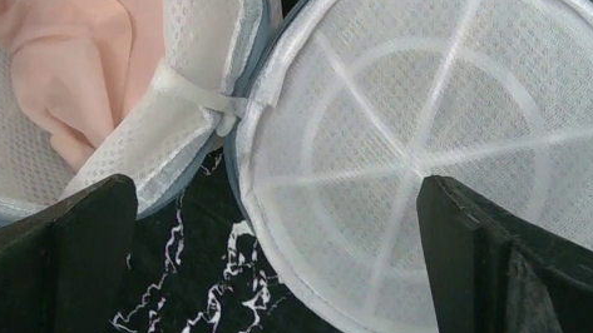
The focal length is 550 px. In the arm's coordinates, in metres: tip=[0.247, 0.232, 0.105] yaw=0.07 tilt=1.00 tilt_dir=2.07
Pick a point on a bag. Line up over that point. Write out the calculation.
Bag: pixel (446, 68)
Going straight down, the gripper lands at: (373, 167)
Offset right in the image: about 0.026 m
Offset up in the image: about 0.036 m
Image right, in the arm's axes = (cos(yaw), sin(yaw)) = (cos(0.07), sin(0.07)) = (0.998, 0.070)
Image up, in the arm's axes = (-sin(yaw), cos(yaw)) = (-0.070, 0.998)
Move = offset right * image right + offset up * image up = 0.026 * (0.998, 0.070) + 0.036 * (-0.070, 0.998) = (0.023, 0.038) m
New position = tip + move = (0.247, 0.232) + (0.023, 0.038) = (0.270, 0.270) m
Distance to move = sqrt(0.023^2 + 0.038^2) = 0.044 m
Lined up already (within 0.02 m)? 0.044 >= 0.02, so no
